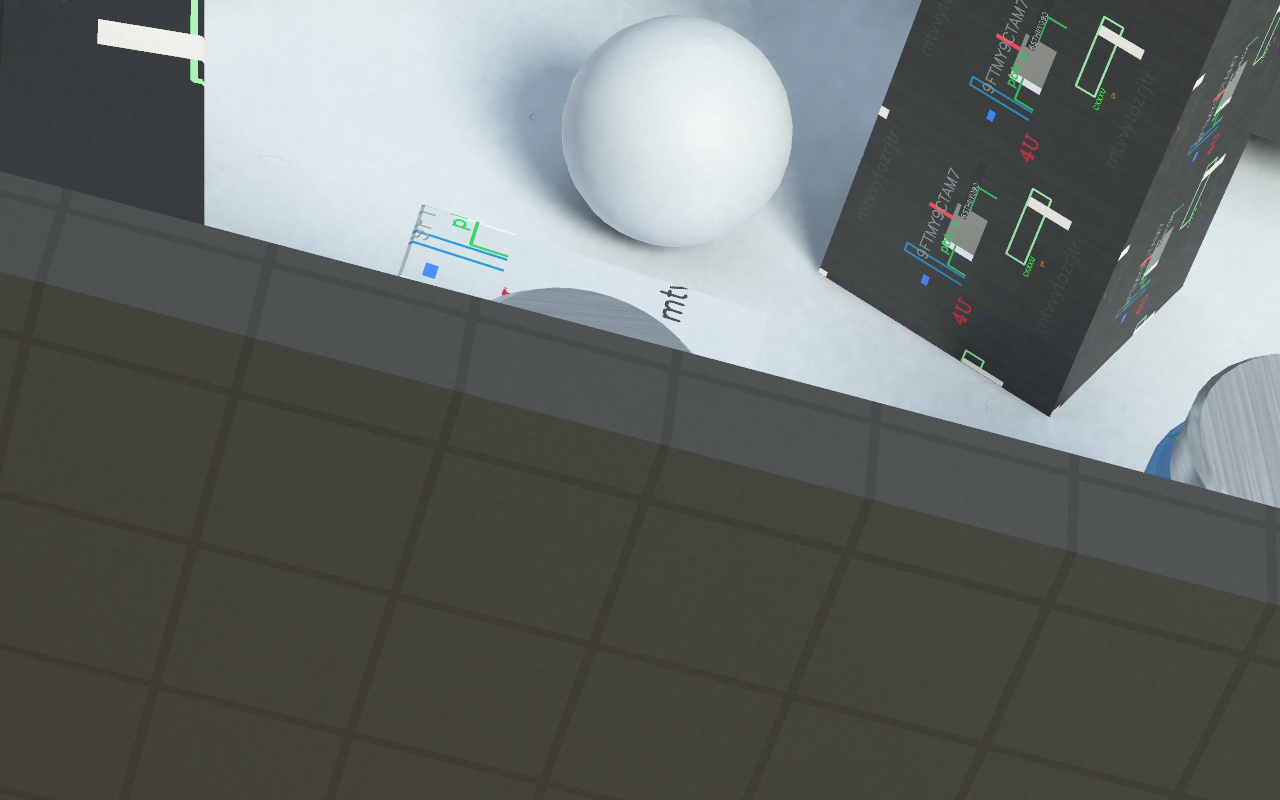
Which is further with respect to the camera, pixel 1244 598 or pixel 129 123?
pixel 129 123

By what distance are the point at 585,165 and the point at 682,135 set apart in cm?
2.8

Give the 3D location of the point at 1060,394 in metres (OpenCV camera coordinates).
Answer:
(0.103, -0.001, 1.092)

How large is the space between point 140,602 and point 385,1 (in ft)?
1.809

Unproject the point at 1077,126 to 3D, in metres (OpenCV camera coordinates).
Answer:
(0.103, -0.064, 1.051)

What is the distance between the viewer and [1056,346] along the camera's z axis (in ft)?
3.559

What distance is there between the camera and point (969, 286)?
1.091 meters

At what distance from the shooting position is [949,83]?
3.496 ft

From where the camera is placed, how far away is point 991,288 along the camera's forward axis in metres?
1.087

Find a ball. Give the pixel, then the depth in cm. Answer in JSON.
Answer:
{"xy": [677, 131], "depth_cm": 106.7}

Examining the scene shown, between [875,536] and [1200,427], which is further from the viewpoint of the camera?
[1200,427]

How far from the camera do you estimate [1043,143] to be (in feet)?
3.474

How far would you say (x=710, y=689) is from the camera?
61.7 centimetres

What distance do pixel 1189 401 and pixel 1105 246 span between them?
0.070 meters

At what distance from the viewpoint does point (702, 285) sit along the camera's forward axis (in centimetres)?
110.0

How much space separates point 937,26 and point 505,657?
0.469 metres

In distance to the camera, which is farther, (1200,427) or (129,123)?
(129,123)

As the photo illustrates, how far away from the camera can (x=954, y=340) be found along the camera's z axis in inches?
43.34
